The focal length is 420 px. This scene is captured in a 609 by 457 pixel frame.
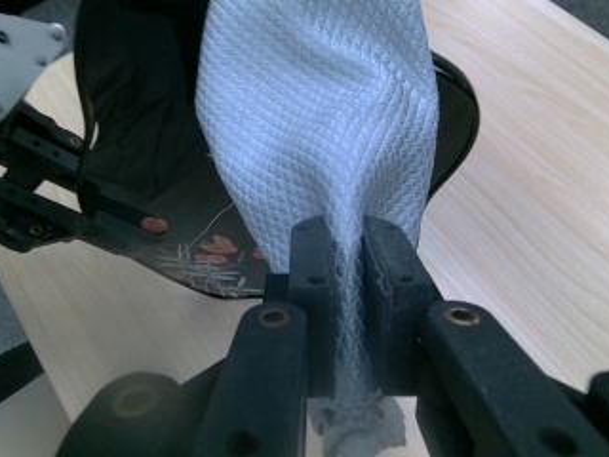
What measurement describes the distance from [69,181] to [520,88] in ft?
1.294

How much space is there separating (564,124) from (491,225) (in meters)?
0.129

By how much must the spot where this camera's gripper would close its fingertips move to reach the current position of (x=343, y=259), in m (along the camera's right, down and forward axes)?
(-0.001, 0.000, -0.023)

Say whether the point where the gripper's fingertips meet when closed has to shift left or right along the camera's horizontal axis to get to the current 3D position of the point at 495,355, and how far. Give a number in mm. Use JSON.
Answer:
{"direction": "right", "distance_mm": 19}

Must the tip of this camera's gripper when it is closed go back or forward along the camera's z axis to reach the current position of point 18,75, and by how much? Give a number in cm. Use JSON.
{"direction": "forward", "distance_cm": 6.1}

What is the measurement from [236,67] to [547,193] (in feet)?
1.111

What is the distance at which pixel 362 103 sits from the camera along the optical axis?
97mm

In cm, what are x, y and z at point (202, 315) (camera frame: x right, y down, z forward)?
(-8.1, 6.9, 33.2)

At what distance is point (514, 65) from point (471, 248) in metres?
0.202

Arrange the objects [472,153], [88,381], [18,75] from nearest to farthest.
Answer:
[18,75] → [88,381] → [472,153]

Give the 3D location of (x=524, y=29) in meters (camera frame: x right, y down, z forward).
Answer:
(0.227, -0.206, 0.423)

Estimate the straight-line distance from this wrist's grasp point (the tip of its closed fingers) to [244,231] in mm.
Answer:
132

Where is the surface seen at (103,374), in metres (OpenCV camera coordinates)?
(-0.154, 0.112, 0.317)

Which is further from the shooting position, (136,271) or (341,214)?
(136,271)

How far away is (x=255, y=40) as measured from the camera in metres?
0.105

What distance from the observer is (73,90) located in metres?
0.423

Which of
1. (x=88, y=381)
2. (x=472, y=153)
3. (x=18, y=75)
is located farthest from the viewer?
(x=472, y=153)

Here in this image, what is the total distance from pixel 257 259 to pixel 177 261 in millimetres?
50

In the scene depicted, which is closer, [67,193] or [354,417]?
[354,417]

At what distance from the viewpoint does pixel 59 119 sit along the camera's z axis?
409mm

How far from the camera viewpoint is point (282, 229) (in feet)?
0.346

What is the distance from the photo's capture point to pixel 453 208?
356 mm

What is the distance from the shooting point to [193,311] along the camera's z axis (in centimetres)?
33.3

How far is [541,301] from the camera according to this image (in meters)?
0.324

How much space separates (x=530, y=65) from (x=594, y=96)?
0.216 feet

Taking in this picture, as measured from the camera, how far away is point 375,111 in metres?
0.095

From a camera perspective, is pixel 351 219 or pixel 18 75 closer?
pixel 351 219
